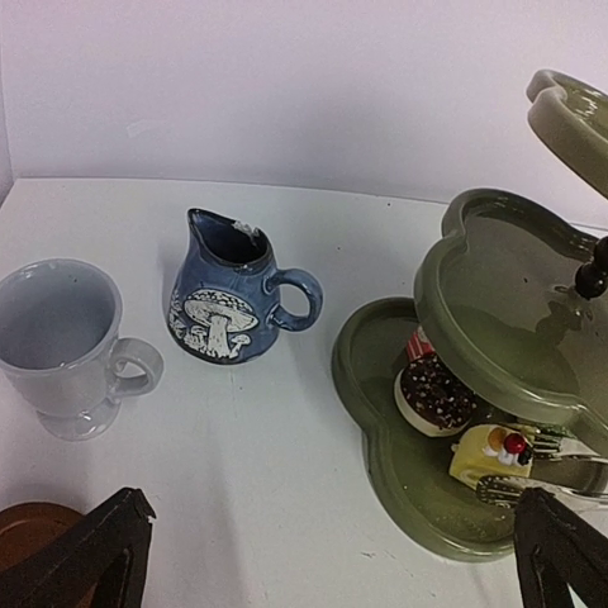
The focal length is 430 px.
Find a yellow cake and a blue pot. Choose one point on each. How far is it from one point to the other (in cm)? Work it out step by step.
Yellow cake: at (487, 456), depth ≈ 27.2 cm
Blue pot: at (227, 304), depth ≈ 29.4 cm
Gap in the image plane ≈ 20.9 cm
Depth gap = 29.4 - 27.2 = 2.2 cm
Straight-line distance = sqrt(gap in the image plane^2 + depth gap^2) = sqrt(20.9^2 + 2.2^2) = 21.0 cm
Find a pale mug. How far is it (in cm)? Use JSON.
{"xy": [56, 342], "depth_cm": 24.0}
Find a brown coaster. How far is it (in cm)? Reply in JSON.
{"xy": [18, 546], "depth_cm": 17.2}
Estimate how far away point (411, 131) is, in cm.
53.8
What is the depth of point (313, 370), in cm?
34.4
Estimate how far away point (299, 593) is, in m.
0.217
